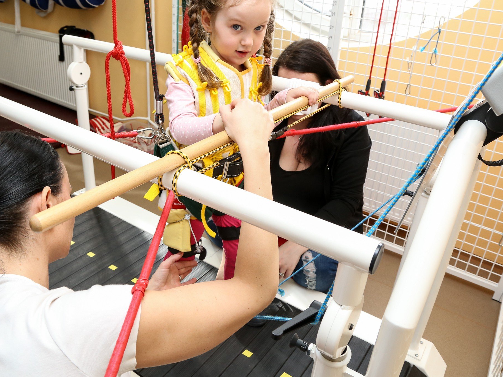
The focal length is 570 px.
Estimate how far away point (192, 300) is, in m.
1.09
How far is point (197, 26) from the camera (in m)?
1.70
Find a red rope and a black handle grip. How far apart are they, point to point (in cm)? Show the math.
Red rope: at (369, 121), depth: about 171.6 cm
Black handle grip: at (298, 320), depth: about 145.5 cm
Offset across the image: about 57.7 cm
Depth offset = 171.6 - 145.5 = 26.1 cm
Straight-line distance = sqrt(offset across the image^2 + depth offset^2) = sqrt(57.7^2 + 26.1^2) = 63.3 cm
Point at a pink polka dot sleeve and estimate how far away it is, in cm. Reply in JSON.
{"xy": [185, 114], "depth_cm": 157.1}
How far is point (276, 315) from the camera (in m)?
1.99
